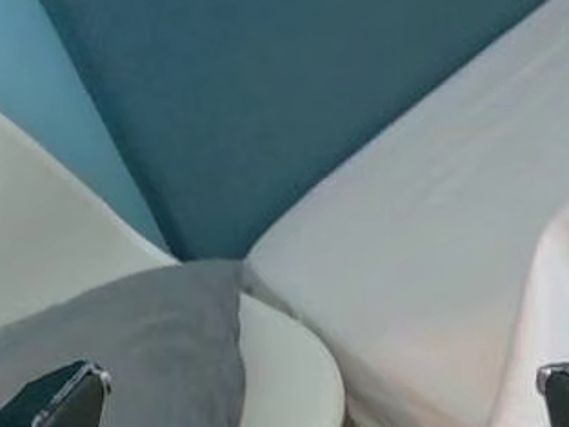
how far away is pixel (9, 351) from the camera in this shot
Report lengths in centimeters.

roughly 67.6 cm

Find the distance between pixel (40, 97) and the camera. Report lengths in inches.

roughly 31.0 in

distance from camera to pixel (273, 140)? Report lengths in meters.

roughly 0.849 m

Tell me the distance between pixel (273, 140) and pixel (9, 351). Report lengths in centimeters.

roughly 36.2 cm

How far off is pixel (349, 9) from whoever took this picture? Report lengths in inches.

roughly 33.5 in

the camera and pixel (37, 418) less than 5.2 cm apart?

no

